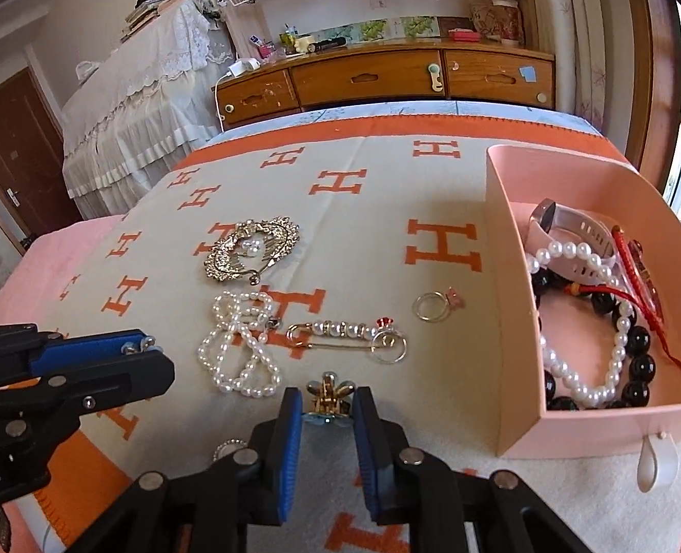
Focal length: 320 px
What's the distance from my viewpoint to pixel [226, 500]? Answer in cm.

About 5.3 centimeters.

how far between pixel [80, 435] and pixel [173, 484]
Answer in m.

Around 0.165 meters.

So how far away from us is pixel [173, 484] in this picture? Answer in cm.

Maybe 6.0 centimeters.

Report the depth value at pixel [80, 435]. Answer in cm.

That's 13.9 centimeters.

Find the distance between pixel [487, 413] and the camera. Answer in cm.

It's 11.1 centimeters away.

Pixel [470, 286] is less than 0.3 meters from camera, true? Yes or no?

yes

